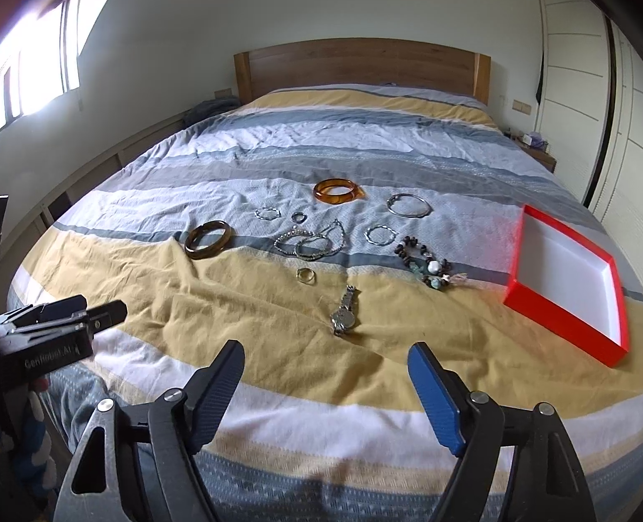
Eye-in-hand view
When you look at this photo, can you tell me which of the two, the point at column 449, row 274 or the point at column 340, row 457, is positioned farther away from the camera that took it?

The point at column 449, row 274.

does the camera sit more than 0.3 m from the point at column 381, row 152

Yes.

How far from the camera would you say the point at column 533, row 350 is? Roughly is fine.

Approx. 0.19 m.

How much distance lies between the point at column 381, row 152 and the point at column 533, row 350, point to point? Roughly is fine.

Approx. 0.55 m.

the depth at the point at column 177, row 98? Roughly is fine.

Approx. 1.51 m.

